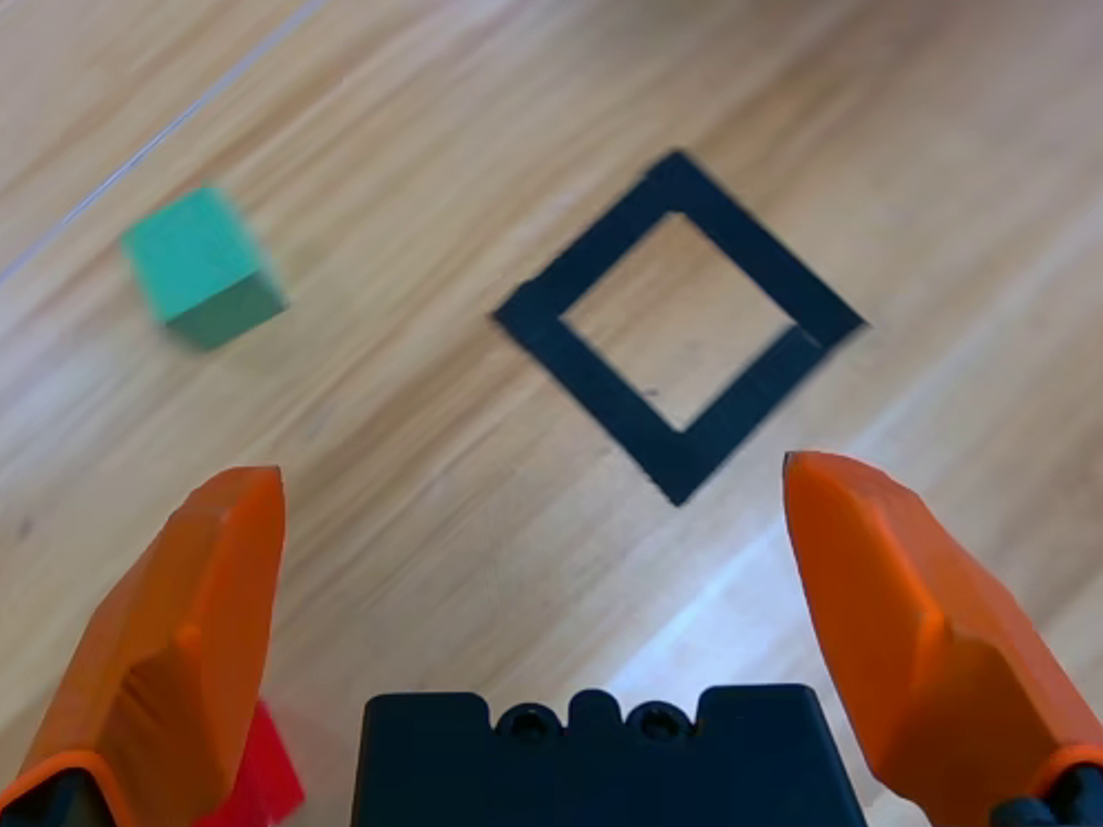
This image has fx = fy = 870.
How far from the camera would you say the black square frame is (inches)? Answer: 12.8 inches
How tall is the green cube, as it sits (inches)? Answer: 1.6 inches
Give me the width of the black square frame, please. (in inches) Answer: 3.9 inches
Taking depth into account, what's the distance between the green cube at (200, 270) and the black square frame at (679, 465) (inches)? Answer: 7.4 inches
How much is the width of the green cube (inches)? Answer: 1.7 inches
